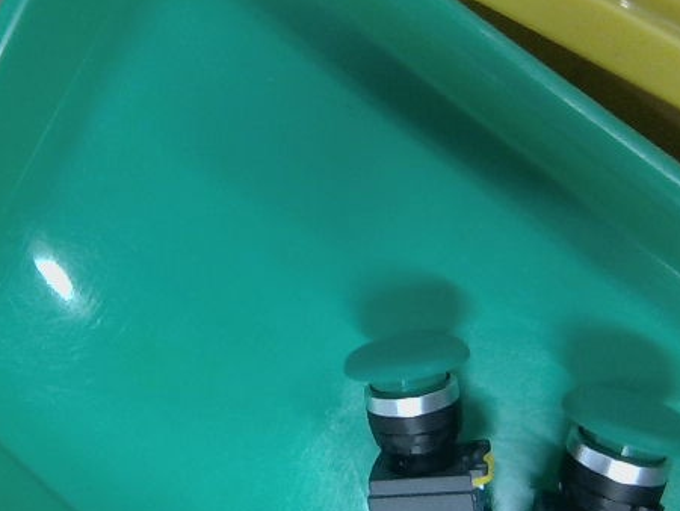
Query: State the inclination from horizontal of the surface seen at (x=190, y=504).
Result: 1°.
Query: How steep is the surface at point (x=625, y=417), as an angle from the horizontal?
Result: 83°.
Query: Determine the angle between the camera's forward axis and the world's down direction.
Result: 13°.
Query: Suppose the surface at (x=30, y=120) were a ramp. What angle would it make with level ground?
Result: 74°.
